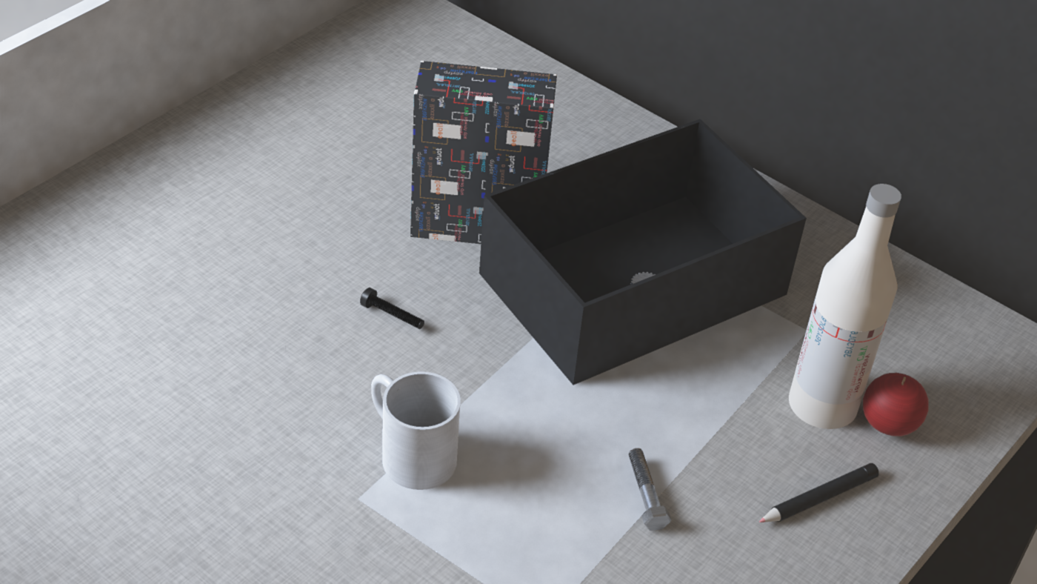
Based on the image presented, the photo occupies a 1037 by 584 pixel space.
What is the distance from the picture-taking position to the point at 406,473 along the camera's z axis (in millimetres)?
1603

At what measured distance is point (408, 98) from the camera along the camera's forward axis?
2.08m

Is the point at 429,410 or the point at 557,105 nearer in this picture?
the point at 429,410

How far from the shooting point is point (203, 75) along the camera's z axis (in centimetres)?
204.9

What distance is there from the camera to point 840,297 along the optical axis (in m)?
1.59

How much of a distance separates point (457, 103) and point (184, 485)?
0.50m

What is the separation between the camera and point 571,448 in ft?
5.48

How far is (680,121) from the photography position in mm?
2220

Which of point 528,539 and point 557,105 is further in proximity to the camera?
point 557,105

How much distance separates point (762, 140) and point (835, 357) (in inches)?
22.25

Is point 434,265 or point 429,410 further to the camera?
point 434,265

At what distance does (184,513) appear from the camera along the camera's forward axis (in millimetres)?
1578

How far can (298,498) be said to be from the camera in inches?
63.02

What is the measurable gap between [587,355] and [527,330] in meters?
0.10

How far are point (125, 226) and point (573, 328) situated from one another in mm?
563

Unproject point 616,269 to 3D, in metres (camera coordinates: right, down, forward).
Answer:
(0.115, -0.027, 1.868)

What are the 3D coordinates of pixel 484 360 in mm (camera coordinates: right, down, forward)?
(-37, 75, 1754)

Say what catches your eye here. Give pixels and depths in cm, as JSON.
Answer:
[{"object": "mug", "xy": [413, 445], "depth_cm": 157.1}]
